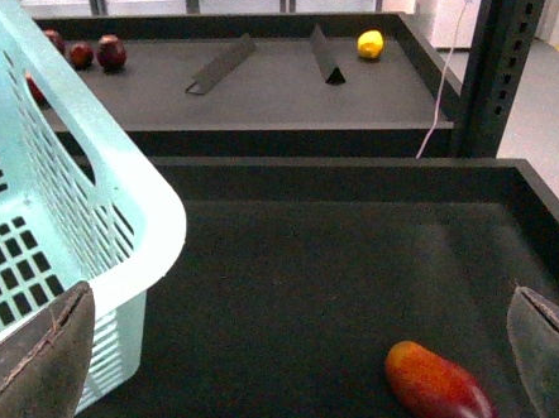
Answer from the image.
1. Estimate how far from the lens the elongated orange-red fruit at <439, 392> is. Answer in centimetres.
48.6
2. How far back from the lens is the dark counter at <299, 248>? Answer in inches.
28.6
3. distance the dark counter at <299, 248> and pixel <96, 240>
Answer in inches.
16.3
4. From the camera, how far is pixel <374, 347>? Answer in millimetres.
593
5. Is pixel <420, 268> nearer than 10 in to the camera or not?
no
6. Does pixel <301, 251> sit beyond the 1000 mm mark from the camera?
no
